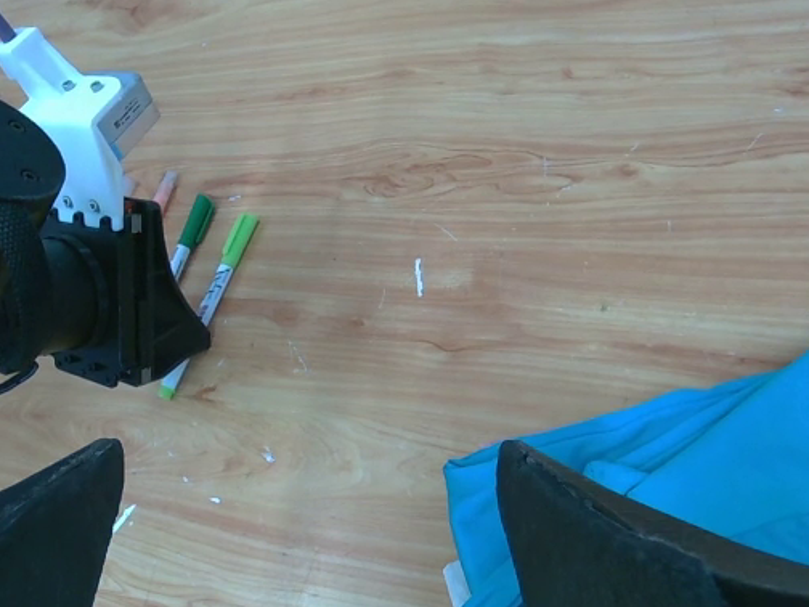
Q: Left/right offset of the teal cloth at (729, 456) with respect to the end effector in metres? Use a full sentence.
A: In the left-right direction, the teal cloth is displaced from the claw by 0.186m to the right.
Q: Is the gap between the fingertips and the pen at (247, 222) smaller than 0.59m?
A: yes
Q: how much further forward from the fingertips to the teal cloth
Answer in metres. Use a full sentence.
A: For the fingertips to be even with the teal cloth, the arm must advance 0.063m.
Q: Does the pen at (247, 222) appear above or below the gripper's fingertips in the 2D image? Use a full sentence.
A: The pen at (247, 222) appears above the gripper's fingertips in the 2D image.
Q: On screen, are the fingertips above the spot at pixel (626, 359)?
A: No.
